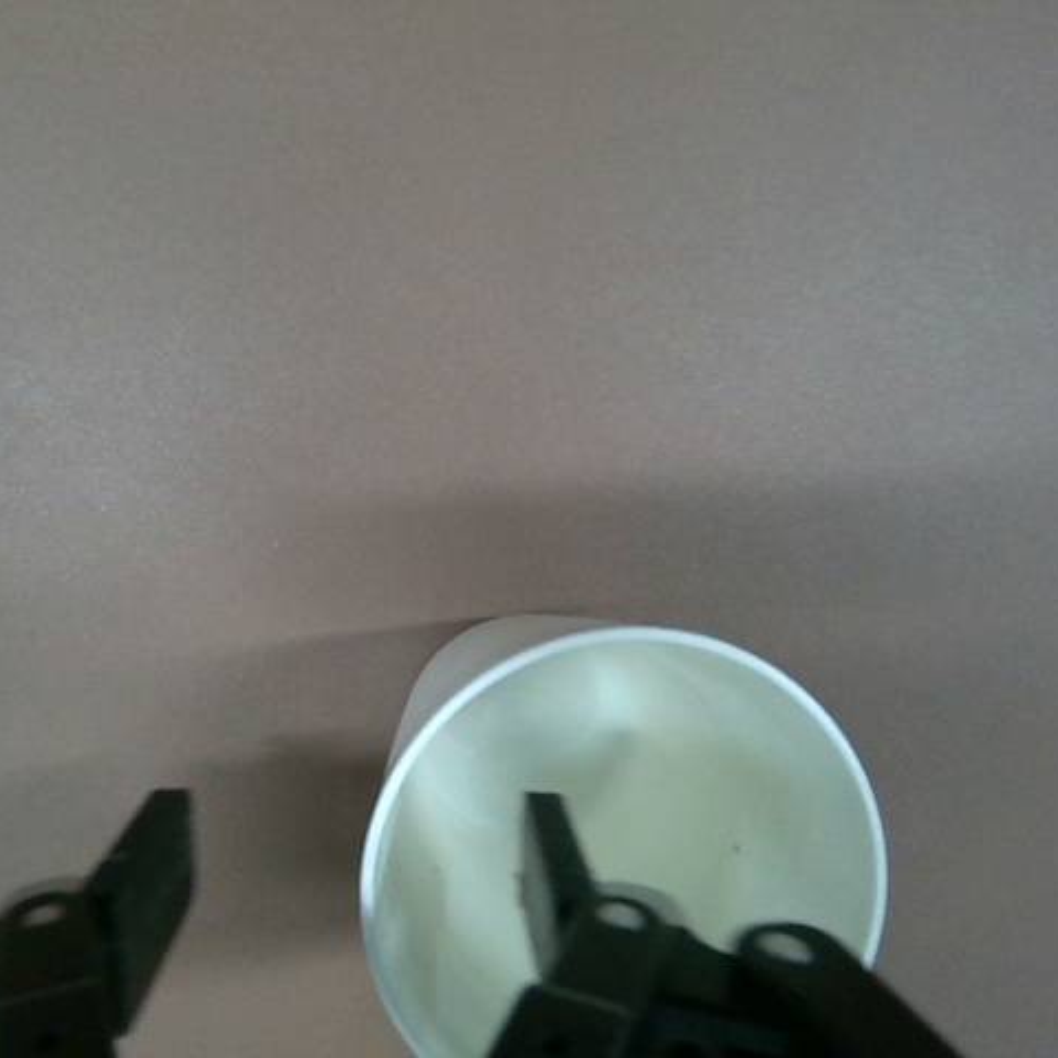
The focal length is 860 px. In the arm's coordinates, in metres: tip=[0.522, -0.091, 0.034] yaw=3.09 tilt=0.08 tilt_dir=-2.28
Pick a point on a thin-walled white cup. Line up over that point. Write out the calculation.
Thin-walled white cup: at (713, 783)
Spot straight below the gripper: (357, 794)
Error right in the image ≈ 0.070 m
Error up in the image ≈ 0.013 m
Image right, in the arm's axes = (cos(yaw), sin(yaw)) = (cos(3.09), sin(3.09)) = (-0.999, 0.052)
Image up, in the arm's axes = (-sin(yaw), cos(yaw)) = (-0.052, -0.999)
Move = error right * image right + error up * image up = 0.070 * (-0.999, 0.052) + 0.013 * (-0.052, -0.999) = (-0.071, -0.009) m
New position = tip + move = (0.522, -0.091) + (-0.071, -0.009) = (0.451, -0.100) m
Distance to move = sqrt((-0.071)^2 + (-0.009)^2) = 0.072 m
Already lined up (within 0.02 m)? 0.072 >= 0.02, so no
